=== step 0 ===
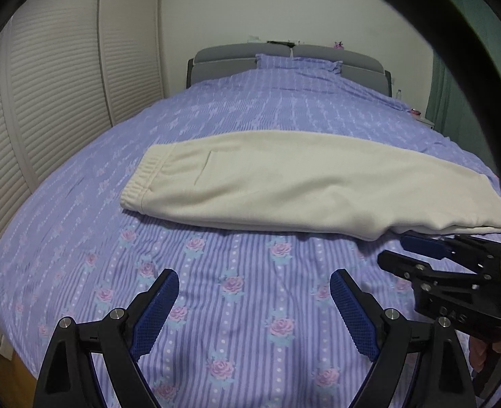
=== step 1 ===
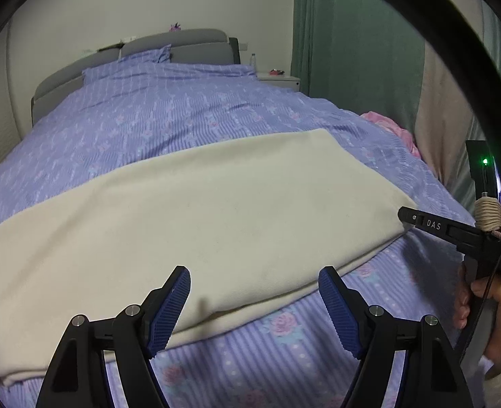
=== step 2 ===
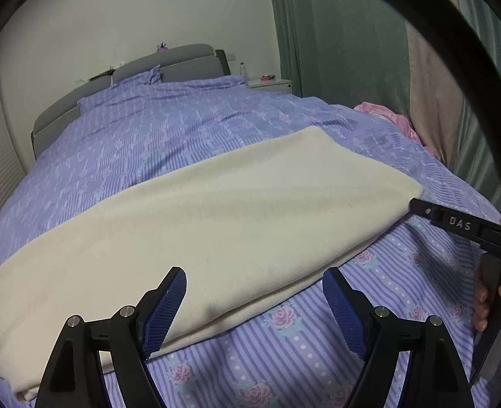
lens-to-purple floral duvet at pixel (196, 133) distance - 46.1 cm
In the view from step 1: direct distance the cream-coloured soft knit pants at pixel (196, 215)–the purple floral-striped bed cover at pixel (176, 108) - 39.8 cm
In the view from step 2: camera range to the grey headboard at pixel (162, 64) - 117.6 cm
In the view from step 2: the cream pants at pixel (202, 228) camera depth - 22.9 cm
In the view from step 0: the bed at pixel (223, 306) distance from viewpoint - 18.0 cm
